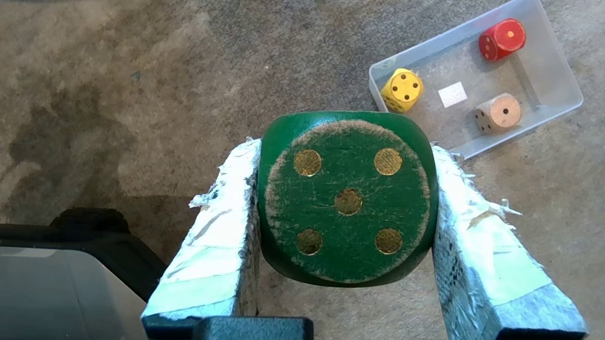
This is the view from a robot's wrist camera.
further back: point (577, 92) or point (533, 144):
point (533, 144)
point (178, 108) z distance from camera (millimetres):
579
depth to point (183, 124) (millimetres):
579
point (426, 101) depth estimate (millimetres):
563
point (130, 219) z distance from camera (millimetres):
586
point (205, 0) z distance from camera (millimetres):
574
direct distance point (577, 92)–point (426, 101) (millimetres):
208
